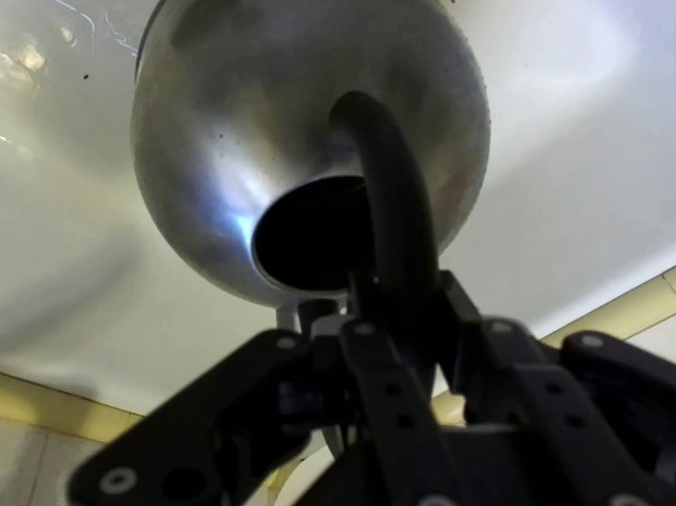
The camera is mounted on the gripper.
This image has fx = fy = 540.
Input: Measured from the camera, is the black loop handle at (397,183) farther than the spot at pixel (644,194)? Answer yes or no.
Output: No.
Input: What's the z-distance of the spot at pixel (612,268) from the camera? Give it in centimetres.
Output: About 38.2 cm.
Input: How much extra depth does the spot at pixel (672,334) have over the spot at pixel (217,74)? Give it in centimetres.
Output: About 21.7 cm.
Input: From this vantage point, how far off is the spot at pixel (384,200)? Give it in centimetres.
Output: About 14.5 cm.
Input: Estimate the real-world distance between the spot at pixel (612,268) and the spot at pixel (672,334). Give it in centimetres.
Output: About 6.4 cm.
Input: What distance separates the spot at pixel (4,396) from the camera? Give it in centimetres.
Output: About 35.7 cm.
